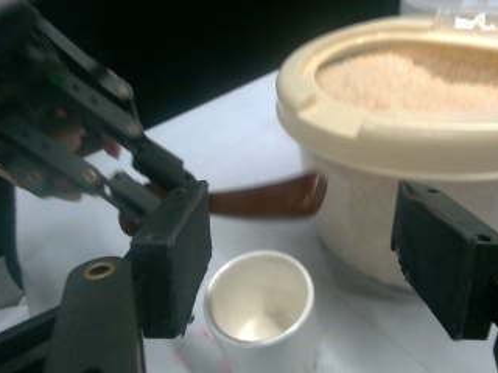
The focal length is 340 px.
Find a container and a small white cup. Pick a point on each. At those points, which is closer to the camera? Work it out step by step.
Container: at (481, 125), depth ~ 14.5 cm
Small white cup: at (259, 313), depth ~ 24.3 cm
Compare the depths: 14.5 < 24.3
Answer: container
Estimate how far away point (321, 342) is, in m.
0.233
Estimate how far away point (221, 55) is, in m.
1.236
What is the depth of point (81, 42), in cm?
96.3
